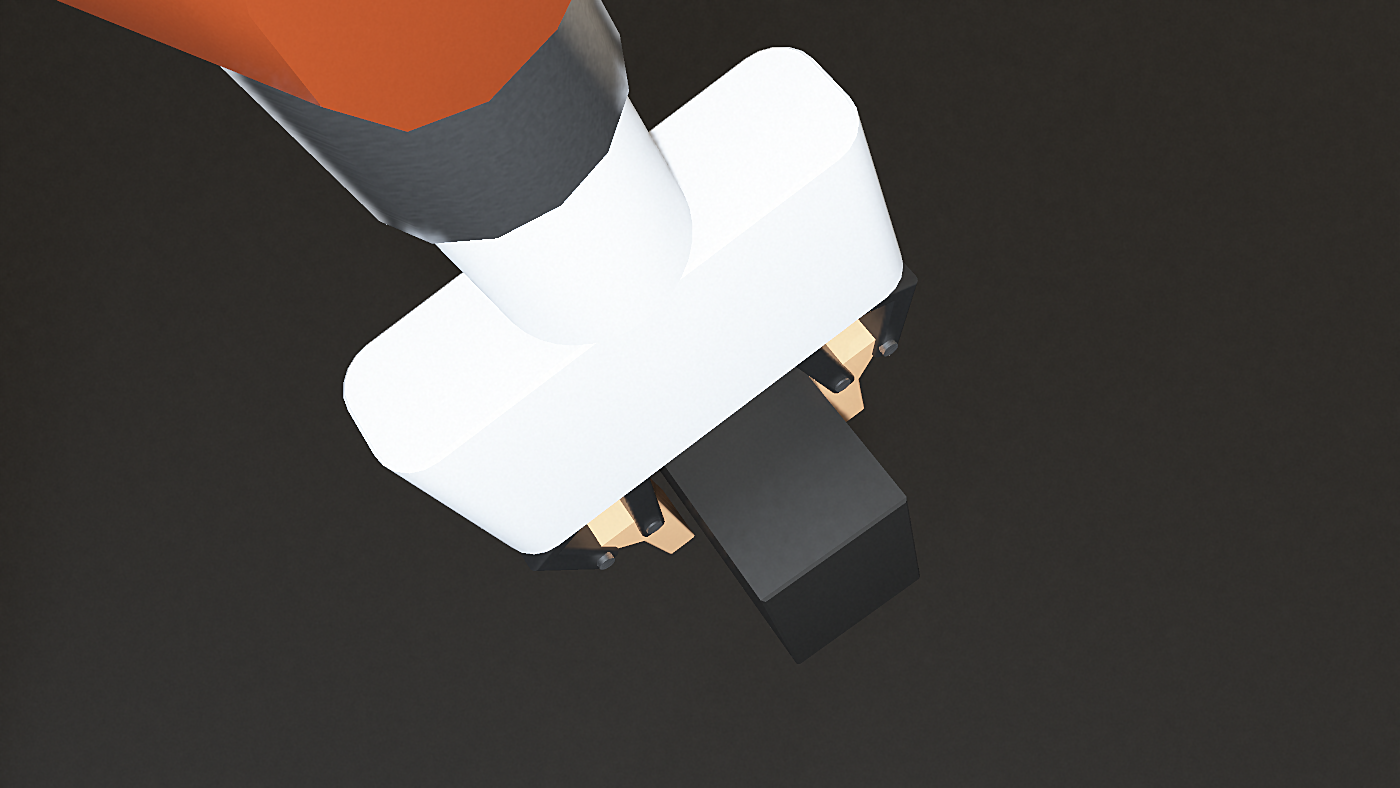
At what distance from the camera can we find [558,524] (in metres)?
0.298

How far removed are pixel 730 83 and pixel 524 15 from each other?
110mm

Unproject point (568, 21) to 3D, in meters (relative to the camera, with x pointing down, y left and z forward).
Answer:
(-0.051, 0.018, 0.183)

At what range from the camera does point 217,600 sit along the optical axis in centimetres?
73.6

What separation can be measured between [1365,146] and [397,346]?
1.731 metres

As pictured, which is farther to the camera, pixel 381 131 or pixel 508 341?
pixel 508 341

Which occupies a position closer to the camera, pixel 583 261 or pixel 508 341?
pixel 583 261

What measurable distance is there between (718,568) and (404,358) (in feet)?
1.882

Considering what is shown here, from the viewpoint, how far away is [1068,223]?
1.355 metres

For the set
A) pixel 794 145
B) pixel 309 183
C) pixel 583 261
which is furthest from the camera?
pixel 309 183

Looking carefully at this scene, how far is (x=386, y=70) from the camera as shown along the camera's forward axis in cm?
14.0

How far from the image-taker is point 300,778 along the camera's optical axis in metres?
0.642

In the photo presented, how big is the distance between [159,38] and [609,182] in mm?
83

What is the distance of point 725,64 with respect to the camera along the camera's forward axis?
5.335 ft

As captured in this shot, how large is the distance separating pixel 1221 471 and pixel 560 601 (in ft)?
1.711

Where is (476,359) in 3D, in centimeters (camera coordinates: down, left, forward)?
(-0.7, 4.3, 25.6)

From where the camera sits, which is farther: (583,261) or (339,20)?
(583,261)

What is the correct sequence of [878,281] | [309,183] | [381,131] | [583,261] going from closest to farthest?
[381,131] → [583,261] → [878,281] → [309,183]

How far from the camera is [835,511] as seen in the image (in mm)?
329

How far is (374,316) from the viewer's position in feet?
3.323

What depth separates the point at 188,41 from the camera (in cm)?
13.8

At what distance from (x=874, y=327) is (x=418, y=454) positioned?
0.130 metres

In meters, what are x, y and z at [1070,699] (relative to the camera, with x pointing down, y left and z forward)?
(0.174, -0.211, 0.764)
